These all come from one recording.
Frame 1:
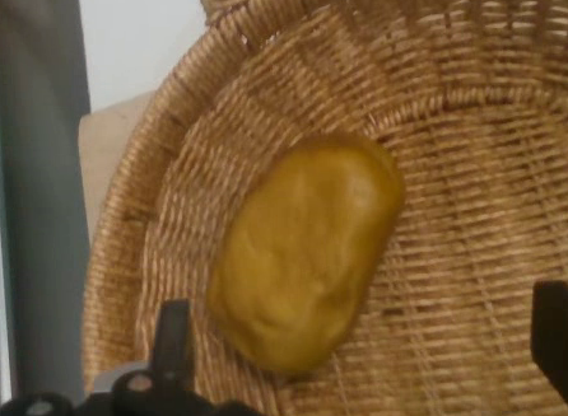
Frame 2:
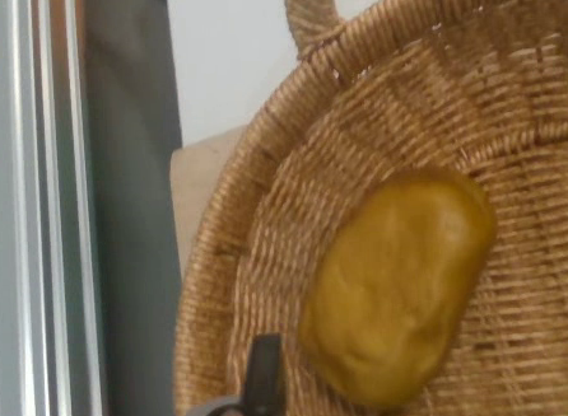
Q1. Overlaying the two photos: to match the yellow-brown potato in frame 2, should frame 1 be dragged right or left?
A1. Right

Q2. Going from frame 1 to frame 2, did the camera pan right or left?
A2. Left

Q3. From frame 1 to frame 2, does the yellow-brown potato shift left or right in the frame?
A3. Right

